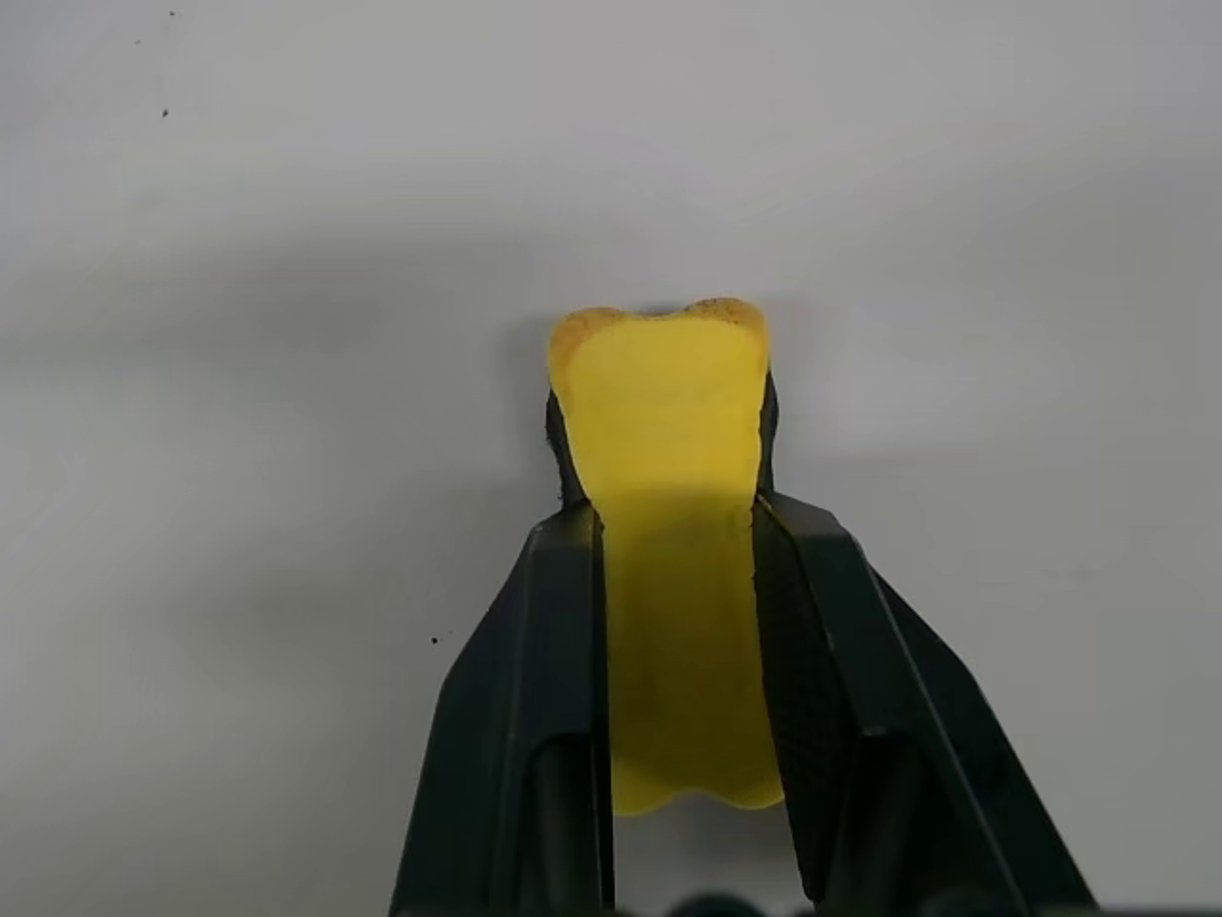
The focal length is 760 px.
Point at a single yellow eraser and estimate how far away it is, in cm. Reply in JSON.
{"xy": [669, 554], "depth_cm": 9.3}
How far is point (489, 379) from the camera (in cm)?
11.5
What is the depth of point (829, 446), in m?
0.11
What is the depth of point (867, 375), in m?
0.12
